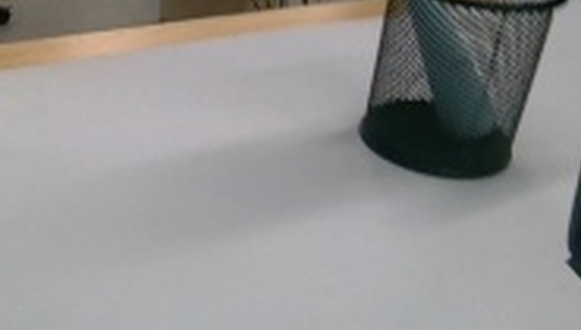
Between the point at (x=563, y=303) and the point at (x=447, y=127), the greater distance from the camera belongs to the point at (x=447, y=127).
Between the point at (x=23, y=312) and the point at (x=563, y=143), the one that lies farther from the camera is the point at (x=563, y=143).
The point at (x=563, y=303) and the point at (x=453, y=114) sit about 10.2 centimetres from each other.
From the viewpoint of this photo, the point at (x=26, y=309) is 24.8 centimetres away.
The depth of the point at (x=453, y=114) is 36.0 centimetres.
